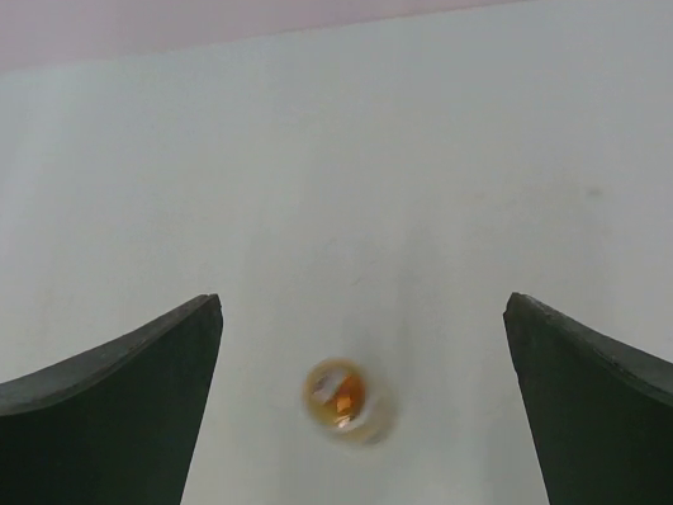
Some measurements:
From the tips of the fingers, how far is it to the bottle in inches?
5.4
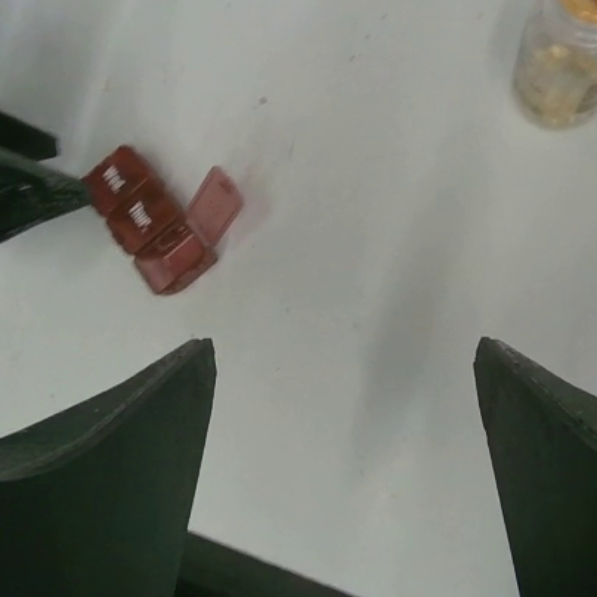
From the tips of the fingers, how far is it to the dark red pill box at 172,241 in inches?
7.9
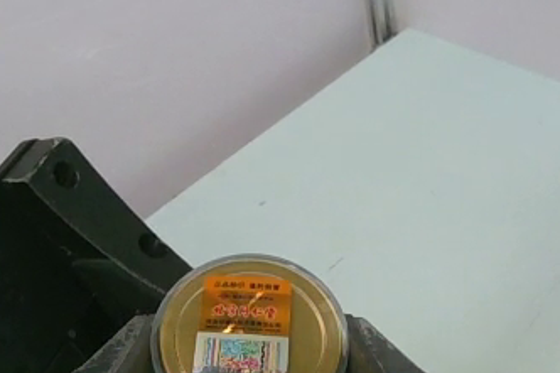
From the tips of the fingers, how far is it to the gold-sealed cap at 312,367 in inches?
0.9
